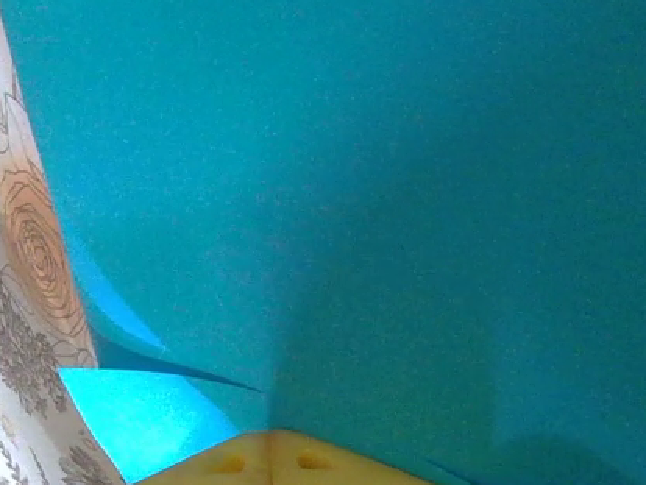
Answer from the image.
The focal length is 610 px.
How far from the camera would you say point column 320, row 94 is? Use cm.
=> It's about 6.7 centimeters away.
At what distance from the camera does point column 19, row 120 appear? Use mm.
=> Around 116 millimeters.
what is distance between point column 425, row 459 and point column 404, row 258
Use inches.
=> Roughly 1.0 inches.
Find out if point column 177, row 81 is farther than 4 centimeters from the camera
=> Yes.
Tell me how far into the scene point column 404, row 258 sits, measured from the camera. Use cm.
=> Close to 6.7 centimeters.
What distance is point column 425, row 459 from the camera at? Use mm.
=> 75 millimeters, roughly.
